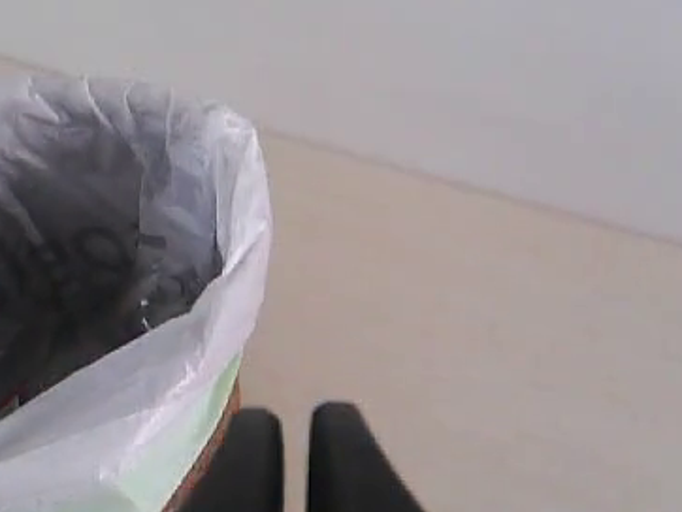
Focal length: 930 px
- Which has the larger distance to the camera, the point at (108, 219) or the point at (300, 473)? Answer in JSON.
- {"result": "point at (108, 219)"}
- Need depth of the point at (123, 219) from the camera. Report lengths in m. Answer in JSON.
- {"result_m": 0.58}
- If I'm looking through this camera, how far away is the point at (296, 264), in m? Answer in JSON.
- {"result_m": 0.75}
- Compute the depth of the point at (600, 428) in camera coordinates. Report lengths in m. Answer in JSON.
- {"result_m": 0.64}
